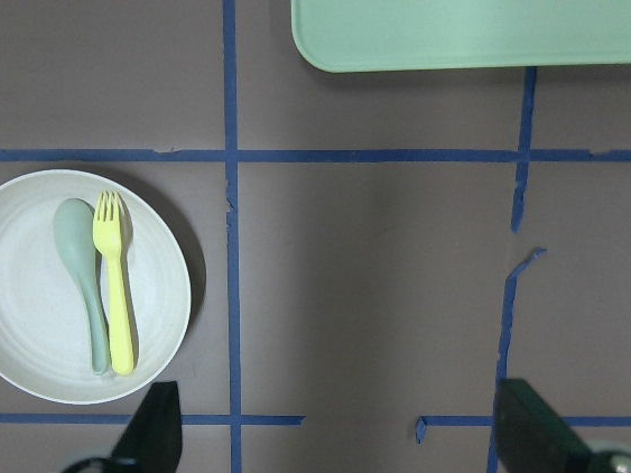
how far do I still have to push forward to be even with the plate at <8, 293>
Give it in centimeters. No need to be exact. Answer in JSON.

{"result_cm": 28}

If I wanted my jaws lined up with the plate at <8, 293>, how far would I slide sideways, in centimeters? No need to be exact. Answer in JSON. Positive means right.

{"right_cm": -27}

